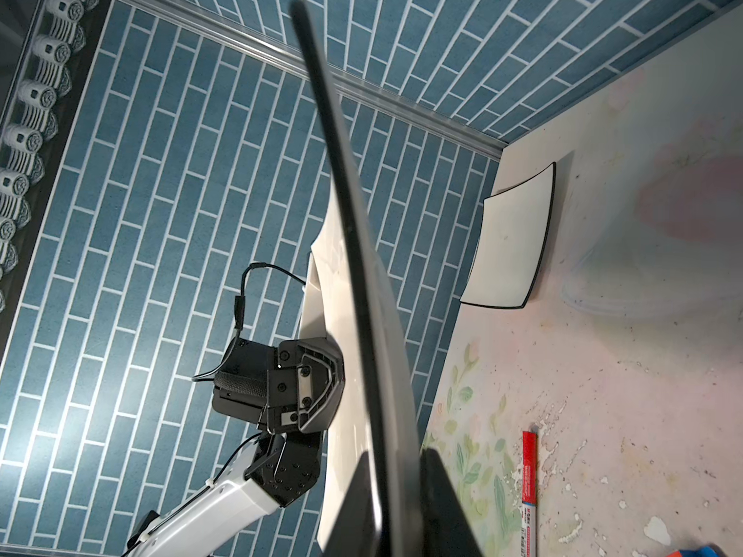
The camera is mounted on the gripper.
Q1. Is the red marker inside 70 cm of the manipulator's finger tips?
(A) Yes
(B) No
A1. A

